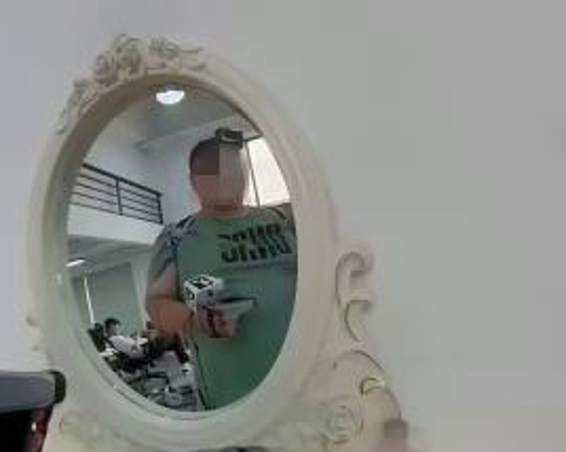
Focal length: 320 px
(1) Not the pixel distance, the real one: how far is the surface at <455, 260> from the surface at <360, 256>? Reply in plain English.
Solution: The actual distance between the surface at <455, 260> and the surface at <360, 256> is close to 12.7 centimeters.
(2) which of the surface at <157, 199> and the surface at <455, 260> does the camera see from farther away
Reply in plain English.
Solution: Of the surface at <157, 199> and the surface at <455, 260>, the more remote from the camera is the surface at <157, 199>.
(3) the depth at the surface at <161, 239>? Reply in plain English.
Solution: By my estimate, the surface at <161, 239> is 52.8 centimeters from the camera.
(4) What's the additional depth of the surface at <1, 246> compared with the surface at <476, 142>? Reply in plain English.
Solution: The difference in camera distance, the surface at <1, 246> minus the surface at <476, 142>, is 11.2 centimeters.
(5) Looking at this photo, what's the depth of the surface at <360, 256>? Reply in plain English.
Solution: Seen from the camera, the surface at <360, 256> lies at a depth of 41.7 centimeters.
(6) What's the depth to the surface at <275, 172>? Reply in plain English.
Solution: The range from the camera to the surface at <275, 172> is 47.6 centimeters.
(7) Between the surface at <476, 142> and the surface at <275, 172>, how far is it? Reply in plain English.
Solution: The 3D distance between the surface at <275, 172> and the surface at <476, 142> comes to 28.4 centimeters.
